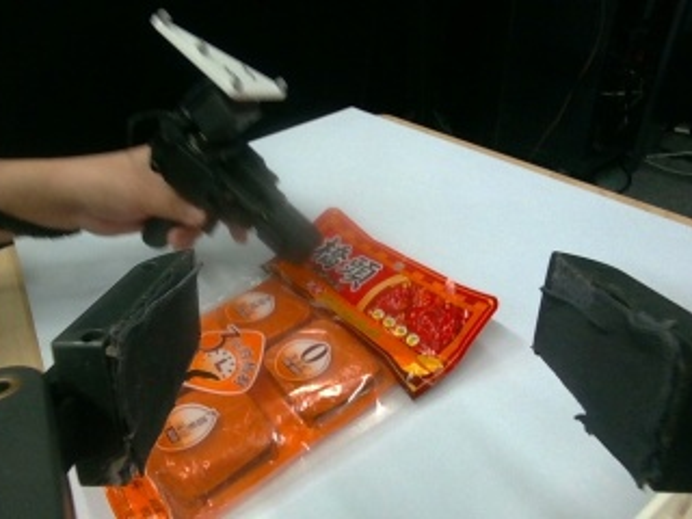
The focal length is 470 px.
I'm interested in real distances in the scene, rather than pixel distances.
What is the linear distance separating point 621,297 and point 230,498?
23.3 cm

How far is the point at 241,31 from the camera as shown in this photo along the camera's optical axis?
1.221 m

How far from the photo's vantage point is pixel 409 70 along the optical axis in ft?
5.167

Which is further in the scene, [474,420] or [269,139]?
[269,139]

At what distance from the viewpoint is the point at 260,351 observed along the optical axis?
1.006 ft

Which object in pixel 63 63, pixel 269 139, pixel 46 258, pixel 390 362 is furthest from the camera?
pixel 63 63

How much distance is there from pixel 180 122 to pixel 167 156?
1.02 inches

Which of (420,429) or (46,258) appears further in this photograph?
(46,258)

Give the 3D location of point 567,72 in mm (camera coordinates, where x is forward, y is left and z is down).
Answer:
(1416, -652, -553)

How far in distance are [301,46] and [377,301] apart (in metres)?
1.210

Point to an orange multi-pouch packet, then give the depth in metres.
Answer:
(254, 379), 0.290 metres

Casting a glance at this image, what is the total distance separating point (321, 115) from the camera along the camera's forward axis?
151.8cm

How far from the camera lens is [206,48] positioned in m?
0.320

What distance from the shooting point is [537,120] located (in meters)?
1.520

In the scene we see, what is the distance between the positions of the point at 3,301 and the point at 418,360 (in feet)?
1.262

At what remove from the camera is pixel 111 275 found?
1.389ft

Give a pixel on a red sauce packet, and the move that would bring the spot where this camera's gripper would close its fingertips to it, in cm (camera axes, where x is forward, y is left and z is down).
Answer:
[405, 301], offset (23.3, -4.0, 2.4)

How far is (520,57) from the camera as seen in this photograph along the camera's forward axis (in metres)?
1.415

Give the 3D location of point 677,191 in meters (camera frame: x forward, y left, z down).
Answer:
(1.646, -1.123, -0.231)
